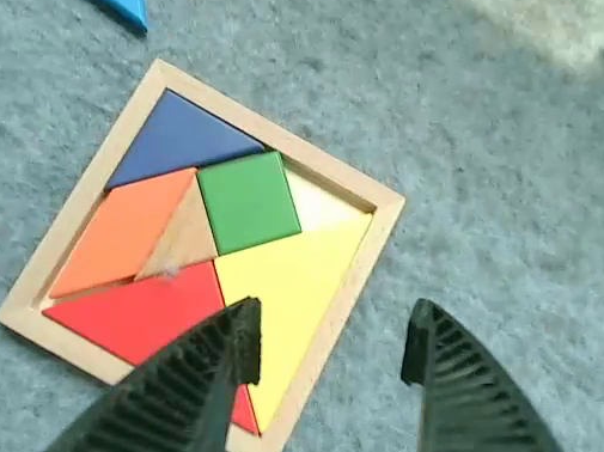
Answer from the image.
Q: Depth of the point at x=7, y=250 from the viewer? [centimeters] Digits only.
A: 21.9
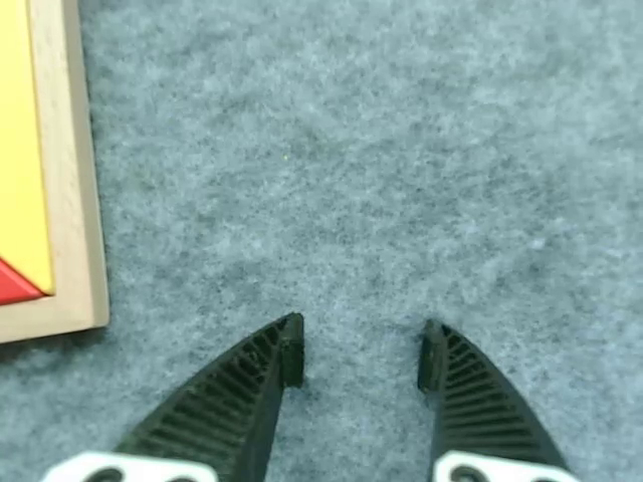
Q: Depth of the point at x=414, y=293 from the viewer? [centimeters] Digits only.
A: 12.2
